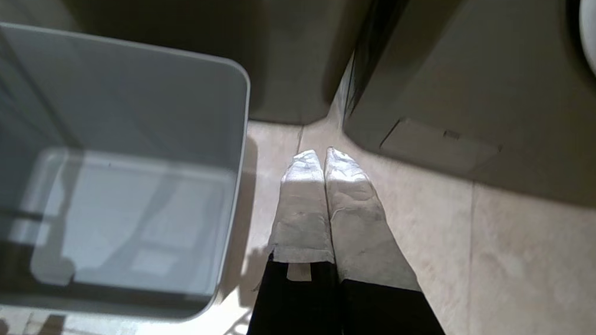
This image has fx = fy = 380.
Q: Checking: how far is pixel <86, 185> from my camera right now? Measure in millimeters. A rough figure will do. Digits only.
A: 637
Q: Which is farther out, pixel <518, 252> or pixel <78, 273>?
A: pixel <518, 252>
Q: how far is it pixel <78, 273> to pixel <427, 218>
Measure in millimeters. A rough figure will do. Digits only.
A: 597
Q: I want the one farther from the camera, pixel <427, 218> or pixel <579, 135>.
A: pixel <427, 218>
Q: How far is pixel <154, 117> from where the picture was taken? Measure in millimeters. A rough figure will do. Digits only.
A: 528
Q: Is it more than 830 mm from the camera to pixel <344, 16>? Return a boolean.
A: False
Q: Please estimate how far pixel <579, 135> lies from pixel <86, 185>. Measure in millimeters. A rough figure will do. Digits only.
A: 759
